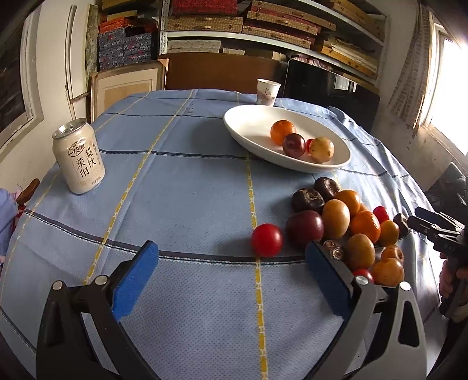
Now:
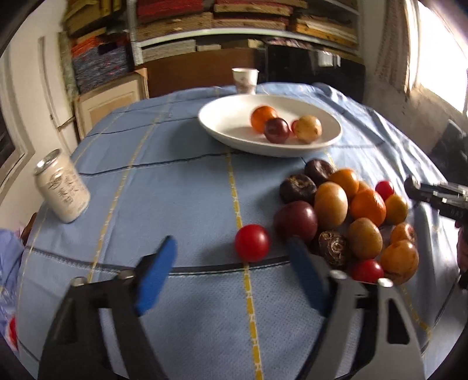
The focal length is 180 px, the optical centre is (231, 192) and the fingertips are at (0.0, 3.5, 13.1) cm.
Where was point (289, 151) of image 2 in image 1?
[303, 166]
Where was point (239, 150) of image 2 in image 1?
[258, 157]
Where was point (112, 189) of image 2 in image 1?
[129, 170]
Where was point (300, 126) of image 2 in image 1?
[316, 146]
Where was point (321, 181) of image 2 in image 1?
[329, 197]
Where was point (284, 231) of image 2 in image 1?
[294, 234]
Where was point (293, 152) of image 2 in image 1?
[307, 168]
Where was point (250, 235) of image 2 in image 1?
[268, 233]
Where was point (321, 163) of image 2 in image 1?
[329, 182]
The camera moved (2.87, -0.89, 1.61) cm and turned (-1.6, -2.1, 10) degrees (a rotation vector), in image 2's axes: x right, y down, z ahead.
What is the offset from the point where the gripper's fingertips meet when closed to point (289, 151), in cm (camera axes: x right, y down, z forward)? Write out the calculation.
Same point in image 1: (303, 166)
Lens distortion: too large to triangulate
Depth ~ 20.9 cm
Right of the camera ~ 7.1 cm
Down from the camera ~ -5.1 cm
From the fingertips = (right, down, depth) - fingertips = (7.1, -5.1, 20.9) - (0.0, 3.5, 13.1) = (7.1, -8.6, 7.8) cm
Between the fingers? no
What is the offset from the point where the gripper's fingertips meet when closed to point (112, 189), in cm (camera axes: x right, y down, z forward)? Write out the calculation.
Same point in image 1: (129, 170)
Lens distortion: too large to triangulate
Depth ~ 21.9 cm
Right of the camera ~ -17.2 cm
Down from the camera ~ -0.5 cm
From the fingertips = (right, down, depth) - fingertips = (-17.2, -0.5, 21.9) - (0.0, 3.5, 13.1) = (-17.2, -4.0, 8.8) cm
Between the fingers? no
